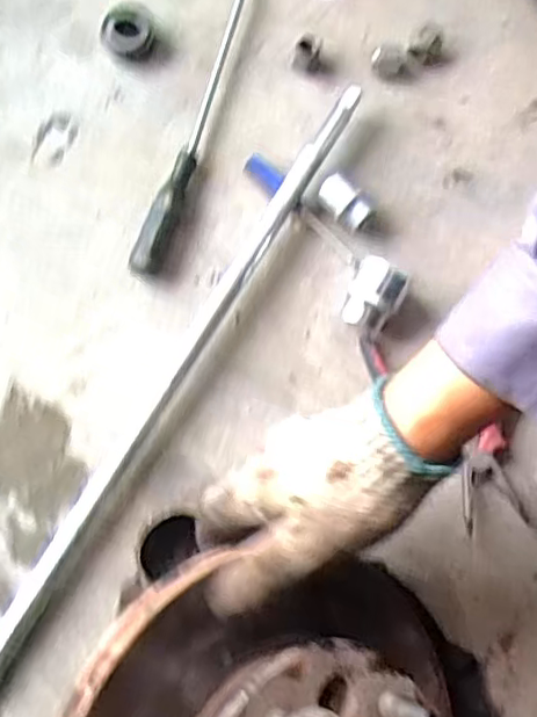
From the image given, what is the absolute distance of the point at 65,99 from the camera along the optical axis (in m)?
0.563

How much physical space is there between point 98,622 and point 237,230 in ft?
0.939

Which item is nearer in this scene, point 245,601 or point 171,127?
point 245,601

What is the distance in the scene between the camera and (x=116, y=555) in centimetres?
48.9

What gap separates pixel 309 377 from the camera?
0.511 m

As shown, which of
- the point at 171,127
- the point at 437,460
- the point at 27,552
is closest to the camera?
the point at 437,460

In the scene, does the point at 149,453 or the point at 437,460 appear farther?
the point at 149,453

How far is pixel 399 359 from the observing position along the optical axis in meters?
0.516

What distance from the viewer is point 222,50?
56.8 cm

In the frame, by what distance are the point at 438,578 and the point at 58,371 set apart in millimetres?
299

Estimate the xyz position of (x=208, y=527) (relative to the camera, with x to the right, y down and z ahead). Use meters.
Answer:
(-0.033, 0.091, 0.393)

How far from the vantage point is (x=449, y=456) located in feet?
1.107

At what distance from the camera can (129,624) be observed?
1.178 feet

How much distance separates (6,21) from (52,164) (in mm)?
137

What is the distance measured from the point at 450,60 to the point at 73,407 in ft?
1.297

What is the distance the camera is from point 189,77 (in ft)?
1.856

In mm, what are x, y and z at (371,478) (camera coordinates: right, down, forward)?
(48, 56, 337)

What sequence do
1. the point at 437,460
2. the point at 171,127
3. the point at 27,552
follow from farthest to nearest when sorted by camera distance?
the point at 171,127 → the point at 27,552 → the point at 437,460

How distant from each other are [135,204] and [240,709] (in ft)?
1.167

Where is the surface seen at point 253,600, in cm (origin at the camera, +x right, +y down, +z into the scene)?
(-0.7, 11.6, 35.2)

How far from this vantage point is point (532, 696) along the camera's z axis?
1.550 ft

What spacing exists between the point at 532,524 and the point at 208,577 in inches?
9.41

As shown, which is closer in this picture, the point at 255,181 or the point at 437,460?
the point at 437,460
